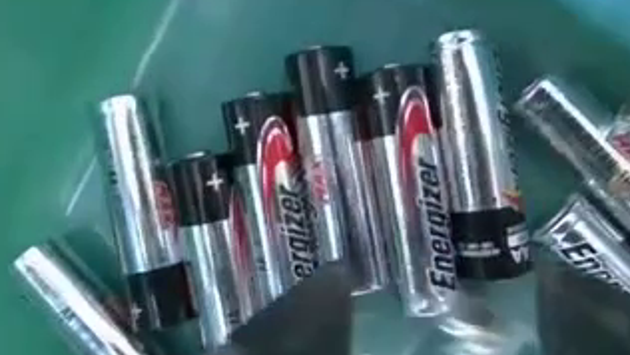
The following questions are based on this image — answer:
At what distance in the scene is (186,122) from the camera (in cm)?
14.3

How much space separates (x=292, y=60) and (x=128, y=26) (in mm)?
39

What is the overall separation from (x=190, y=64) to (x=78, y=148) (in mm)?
30

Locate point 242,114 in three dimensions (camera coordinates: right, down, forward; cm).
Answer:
(-1.4, -1.2, 12.7)

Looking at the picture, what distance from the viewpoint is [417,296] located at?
0.407 feet

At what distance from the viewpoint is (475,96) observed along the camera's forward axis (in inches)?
4.57

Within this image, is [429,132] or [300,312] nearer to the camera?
[300,312]

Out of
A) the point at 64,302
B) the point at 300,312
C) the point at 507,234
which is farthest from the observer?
the point at 64,302

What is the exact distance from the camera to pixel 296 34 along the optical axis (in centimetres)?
13.7

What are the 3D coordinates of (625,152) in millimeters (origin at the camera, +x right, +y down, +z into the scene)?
(58, -5, 114)

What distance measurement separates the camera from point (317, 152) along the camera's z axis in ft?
0.41

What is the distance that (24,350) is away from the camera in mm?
143

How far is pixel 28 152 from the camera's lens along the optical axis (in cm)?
14.4

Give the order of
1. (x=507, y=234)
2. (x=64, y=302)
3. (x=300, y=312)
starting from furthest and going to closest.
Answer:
(x=64, y=302) > (x=507, y=234) > (x=300, y=312)

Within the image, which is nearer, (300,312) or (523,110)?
(300,312)

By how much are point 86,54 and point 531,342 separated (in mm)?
112

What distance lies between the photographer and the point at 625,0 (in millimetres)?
91

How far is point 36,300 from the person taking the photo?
0.14 m

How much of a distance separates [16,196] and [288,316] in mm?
85

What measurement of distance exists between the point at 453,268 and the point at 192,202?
0.05 meters

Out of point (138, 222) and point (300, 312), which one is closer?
point (300, 312)

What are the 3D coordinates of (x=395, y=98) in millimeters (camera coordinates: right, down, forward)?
(15, -15, 121)

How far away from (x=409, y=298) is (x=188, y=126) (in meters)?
0.06
